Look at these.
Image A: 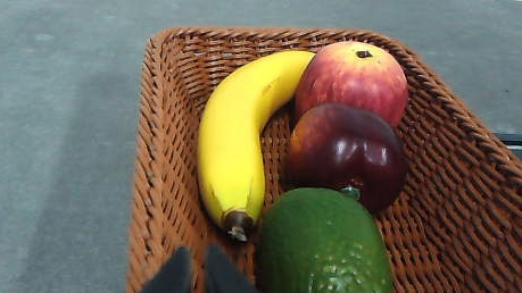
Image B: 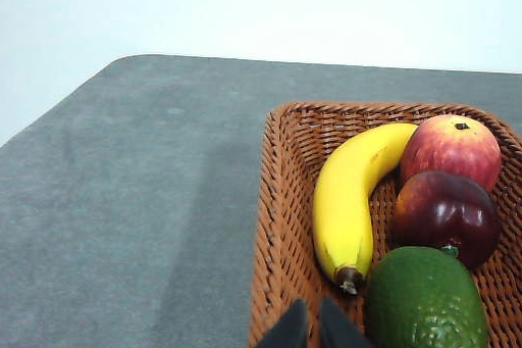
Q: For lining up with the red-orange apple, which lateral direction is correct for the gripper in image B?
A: Right.
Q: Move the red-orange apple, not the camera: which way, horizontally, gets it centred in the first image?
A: Left.
